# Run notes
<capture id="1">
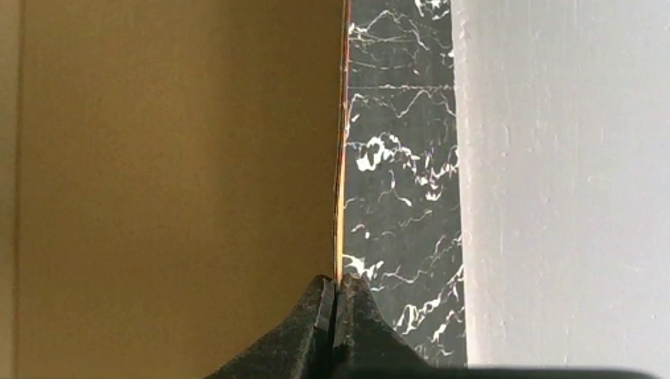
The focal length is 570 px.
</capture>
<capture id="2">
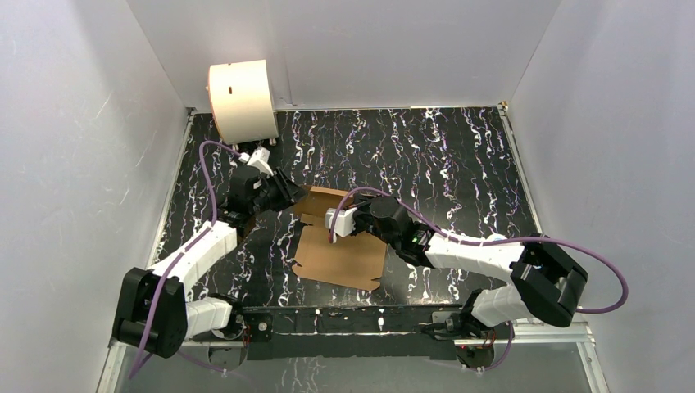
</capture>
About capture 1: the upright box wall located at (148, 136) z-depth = 0.183 meters
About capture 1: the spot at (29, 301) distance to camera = 0.198 meters
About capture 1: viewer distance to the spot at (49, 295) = 0.195 meters
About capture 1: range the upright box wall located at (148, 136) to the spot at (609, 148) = 0.486 meters
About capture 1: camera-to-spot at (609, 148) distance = 0.543 meters
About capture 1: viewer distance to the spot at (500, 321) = 0.628 meters
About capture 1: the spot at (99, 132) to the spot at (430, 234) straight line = 0.398 meters
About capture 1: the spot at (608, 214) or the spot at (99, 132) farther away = the spot at (608, 214)
